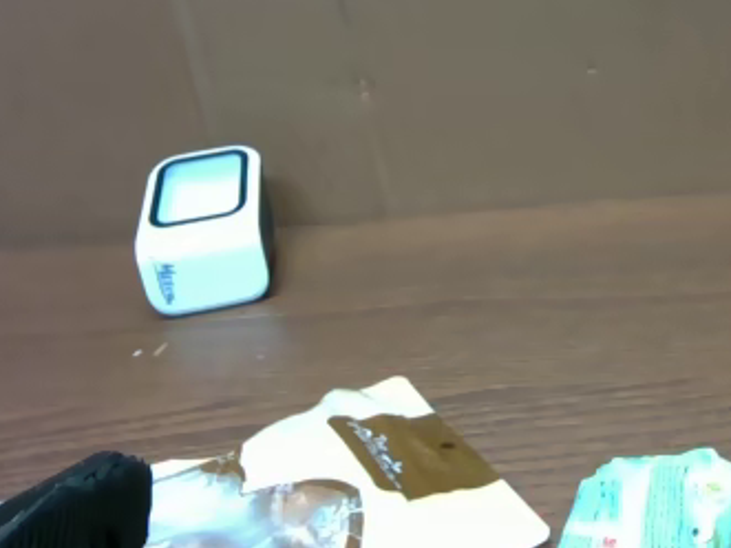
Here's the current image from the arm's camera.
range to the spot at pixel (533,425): 376 mm
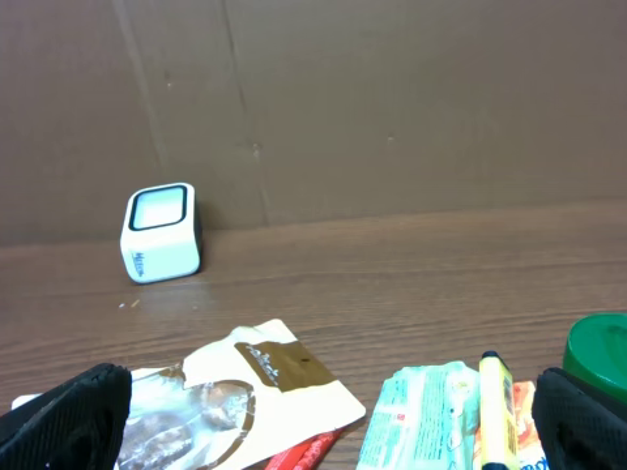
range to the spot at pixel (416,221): 604 mm
